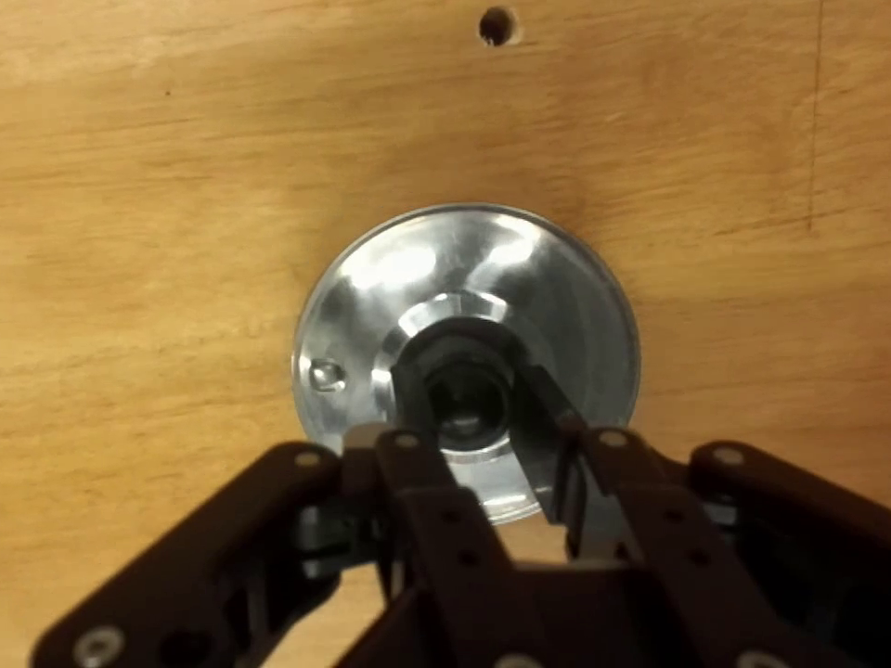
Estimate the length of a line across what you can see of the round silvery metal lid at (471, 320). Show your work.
Actual span ≈ 9.3 cm
Opposite edges: (295, 336), (628, 306)
Span in pixels = √((628 − 295)² + (336 − 306)²) = 334 px
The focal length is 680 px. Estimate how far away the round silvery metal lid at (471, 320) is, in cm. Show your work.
Depth = focal length × actual span / span in pixels = 680 × 9.3 / 334 = 18.9 cm
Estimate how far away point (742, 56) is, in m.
0.178
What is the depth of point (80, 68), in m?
0.192
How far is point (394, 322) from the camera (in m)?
0.189
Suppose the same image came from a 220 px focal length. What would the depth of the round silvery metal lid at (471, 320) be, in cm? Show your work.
Depth = focal length × actual span / span in pixels = 220 × 9.3 / 334 = 6.1 cm
